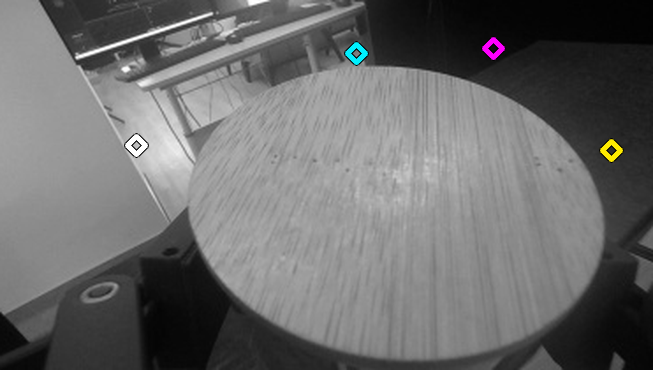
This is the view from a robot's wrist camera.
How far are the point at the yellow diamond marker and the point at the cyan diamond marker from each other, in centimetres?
362 cm.

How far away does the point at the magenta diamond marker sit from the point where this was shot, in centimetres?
140 cm.

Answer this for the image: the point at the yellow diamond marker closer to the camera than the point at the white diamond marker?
Yes.

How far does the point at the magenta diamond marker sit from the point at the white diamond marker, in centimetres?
269 cm.

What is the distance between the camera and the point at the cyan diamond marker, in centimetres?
363 cm.

